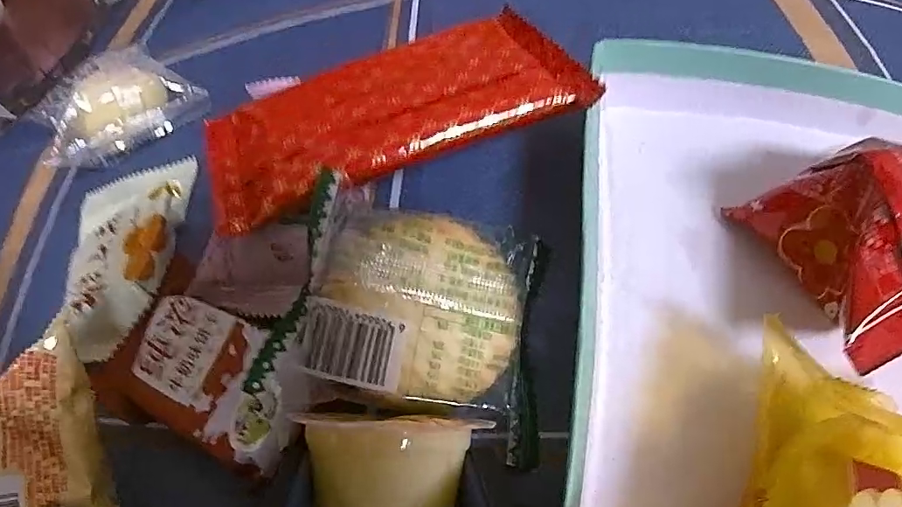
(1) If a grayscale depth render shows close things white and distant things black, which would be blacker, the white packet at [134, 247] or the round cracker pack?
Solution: The white packet.
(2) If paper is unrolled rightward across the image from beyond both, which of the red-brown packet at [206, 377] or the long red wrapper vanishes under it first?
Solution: The red-brown packet.
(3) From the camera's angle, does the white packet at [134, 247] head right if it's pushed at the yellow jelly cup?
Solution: Yes.
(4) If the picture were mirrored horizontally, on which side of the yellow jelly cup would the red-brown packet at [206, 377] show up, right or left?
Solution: Right.
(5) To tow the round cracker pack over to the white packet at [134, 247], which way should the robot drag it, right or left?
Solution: Left.
